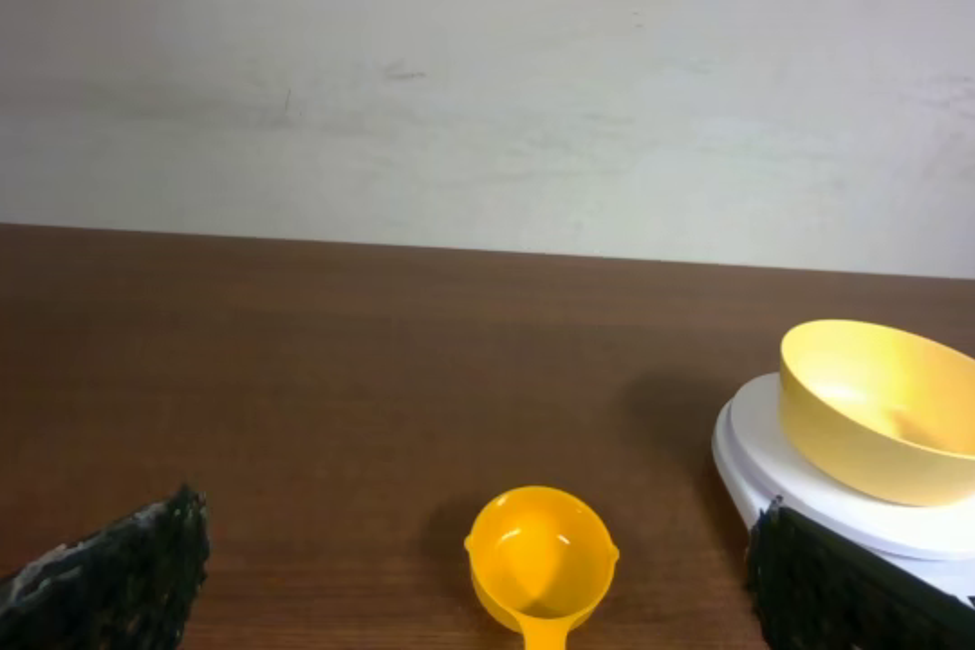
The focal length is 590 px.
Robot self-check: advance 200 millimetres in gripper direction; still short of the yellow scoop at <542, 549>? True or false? False.
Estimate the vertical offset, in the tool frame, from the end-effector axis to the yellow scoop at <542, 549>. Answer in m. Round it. Down: 0.15 metres.
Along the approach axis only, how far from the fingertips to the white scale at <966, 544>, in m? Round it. 0.13 metres.
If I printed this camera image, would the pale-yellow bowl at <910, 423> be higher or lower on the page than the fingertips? Higher.
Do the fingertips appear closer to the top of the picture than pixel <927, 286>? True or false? False.
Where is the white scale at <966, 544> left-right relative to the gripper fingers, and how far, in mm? Right: 231 millimetres.
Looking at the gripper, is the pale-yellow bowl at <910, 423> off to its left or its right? Right.
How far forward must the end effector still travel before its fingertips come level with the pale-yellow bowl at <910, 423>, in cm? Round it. 21 centimetres.
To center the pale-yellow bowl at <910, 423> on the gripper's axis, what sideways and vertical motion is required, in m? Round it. Right: 0.24 metres / down: 0.13 metres.
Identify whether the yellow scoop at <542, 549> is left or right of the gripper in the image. Right.
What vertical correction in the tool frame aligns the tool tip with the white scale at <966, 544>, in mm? Down: 145 millimetres.
